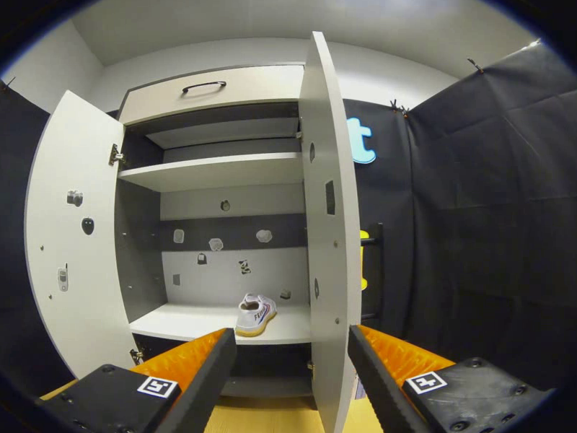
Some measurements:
**Distance from camera to the spot at <159, 321>: does it exceed 100 centimetres? Reply YES or NO.**
NO.

**Let me know the depth of the spot at <138, 147>. (in centimetres)**
It's roughly 56.5 centimetres from the lens.

**Which is farther away in this picture, the spot at <192, 262> or the spot at <396, 146>?**
I'd go with the spot at <396, 146>.

